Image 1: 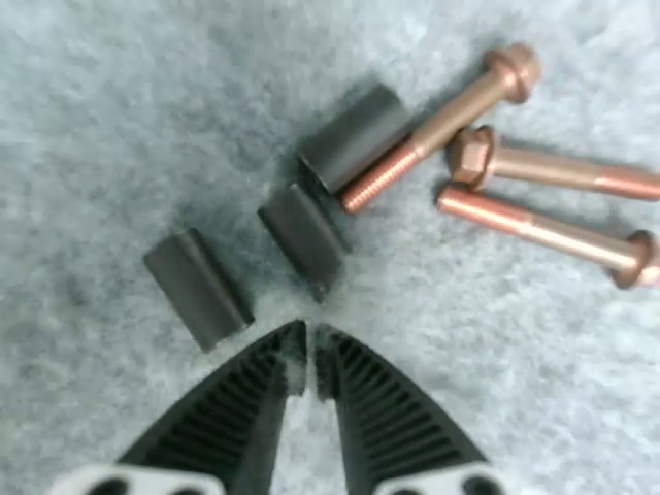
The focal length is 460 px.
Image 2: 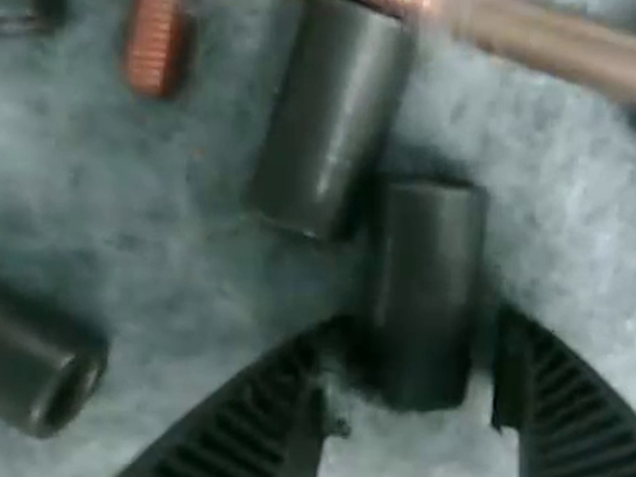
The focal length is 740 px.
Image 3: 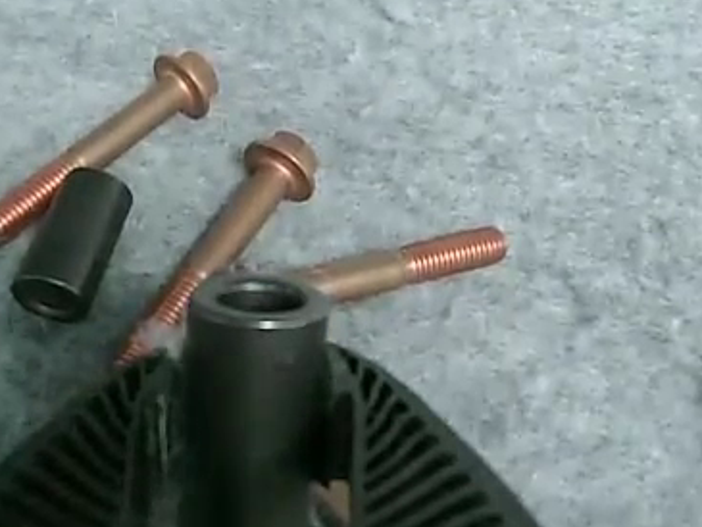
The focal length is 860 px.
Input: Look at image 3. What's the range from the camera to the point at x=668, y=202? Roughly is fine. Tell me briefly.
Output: Close to 10 inches.
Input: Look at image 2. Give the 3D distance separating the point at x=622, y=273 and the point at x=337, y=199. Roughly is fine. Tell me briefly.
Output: Straight line: 2 inches.
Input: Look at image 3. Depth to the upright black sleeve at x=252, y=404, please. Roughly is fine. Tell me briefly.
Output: About 5 inches.
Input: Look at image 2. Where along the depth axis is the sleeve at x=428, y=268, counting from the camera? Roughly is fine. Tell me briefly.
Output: Roughly 4 inches from the viewpoint.
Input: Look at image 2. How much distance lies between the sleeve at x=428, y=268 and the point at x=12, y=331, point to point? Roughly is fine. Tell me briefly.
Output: 3 inches or so.
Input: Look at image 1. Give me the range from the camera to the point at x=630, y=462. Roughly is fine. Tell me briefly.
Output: Somewhere near 6 inches.
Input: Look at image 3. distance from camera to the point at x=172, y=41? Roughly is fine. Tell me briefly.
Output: Roughly 10 inches from the viewpoint.
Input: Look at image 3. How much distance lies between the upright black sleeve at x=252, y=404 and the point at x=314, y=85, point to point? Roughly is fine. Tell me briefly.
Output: ~6 inches
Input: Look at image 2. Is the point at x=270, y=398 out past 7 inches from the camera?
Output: no
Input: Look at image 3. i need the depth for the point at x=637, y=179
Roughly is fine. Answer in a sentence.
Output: The camera is 10 inches from the point at x=637, y=179.
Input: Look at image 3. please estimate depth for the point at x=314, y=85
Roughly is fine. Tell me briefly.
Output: Estimated at 10 inches.
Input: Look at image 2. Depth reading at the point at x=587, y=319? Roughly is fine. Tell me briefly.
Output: Depth: 4 inches.
